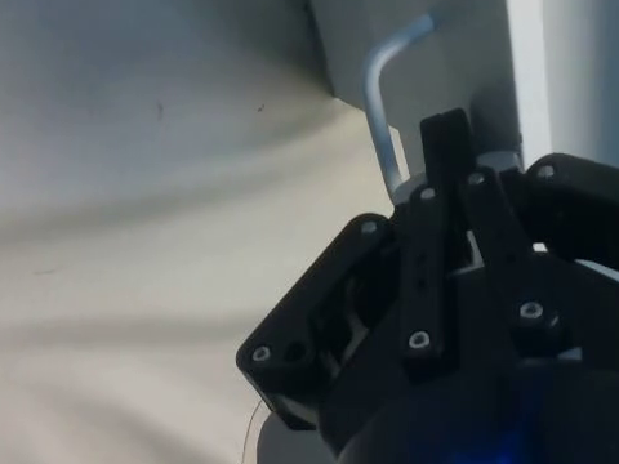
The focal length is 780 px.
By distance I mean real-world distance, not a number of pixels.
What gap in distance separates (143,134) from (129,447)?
257mm

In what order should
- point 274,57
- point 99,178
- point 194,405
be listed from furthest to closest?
point 194,405 → point 274,57 → point 99,178

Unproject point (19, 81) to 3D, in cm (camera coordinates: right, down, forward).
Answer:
(-16.1, -8.3, 45.3)

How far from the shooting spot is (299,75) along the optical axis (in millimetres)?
565

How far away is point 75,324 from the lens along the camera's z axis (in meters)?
0.542

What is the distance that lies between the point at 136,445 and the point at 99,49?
0.313 meters

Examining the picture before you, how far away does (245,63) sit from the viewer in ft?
1.754

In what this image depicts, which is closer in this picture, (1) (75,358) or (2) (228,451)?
(1) (75,358)

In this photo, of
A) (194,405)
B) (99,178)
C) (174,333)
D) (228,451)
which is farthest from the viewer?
(228,451)

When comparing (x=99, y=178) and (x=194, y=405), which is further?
(x=194, y=405)

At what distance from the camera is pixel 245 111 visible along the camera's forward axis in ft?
1.806

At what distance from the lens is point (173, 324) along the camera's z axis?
0.592 meters

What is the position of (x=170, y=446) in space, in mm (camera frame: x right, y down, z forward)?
(-113, 176, 646)

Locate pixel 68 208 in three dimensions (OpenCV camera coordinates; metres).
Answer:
(-0.150, -0.015, 0.503)

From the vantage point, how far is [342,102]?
59.8cm

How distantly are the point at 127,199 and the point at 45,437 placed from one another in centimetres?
18.6

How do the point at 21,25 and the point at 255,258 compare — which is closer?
the point at 21,25

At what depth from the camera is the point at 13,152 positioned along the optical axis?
468 millimetres

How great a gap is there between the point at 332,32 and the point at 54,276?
0.241 metres

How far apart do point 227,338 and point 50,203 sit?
0.640 feet

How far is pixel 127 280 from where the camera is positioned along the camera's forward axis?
55.1cm

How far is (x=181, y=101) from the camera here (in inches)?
20.40

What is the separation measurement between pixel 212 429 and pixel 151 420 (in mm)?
64
